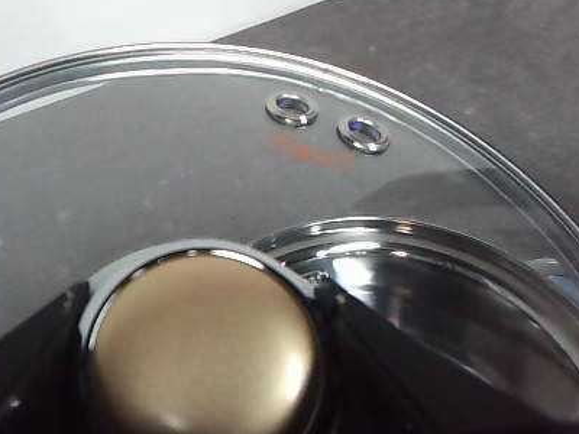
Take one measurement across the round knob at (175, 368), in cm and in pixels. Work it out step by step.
Physical size ≈ 3.7 cm
Endpoints: (89, 368), (319, 368)
Apparent size = 319 − 89 = 230 px
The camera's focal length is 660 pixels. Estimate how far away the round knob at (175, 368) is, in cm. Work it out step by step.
Distance = focal length × physical size ÷ apparent size = 660 × 3.7 ÷ 230 = 10.6 cm
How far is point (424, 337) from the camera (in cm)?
16.3
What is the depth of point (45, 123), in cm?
19.1
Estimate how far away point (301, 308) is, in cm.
11.2
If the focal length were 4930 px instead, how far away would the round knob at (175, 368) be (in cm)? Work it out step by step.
Distance = focal length × physical size ÷ apparent size = 4930 × 3.7 ÷ 230 = 79.3 cm
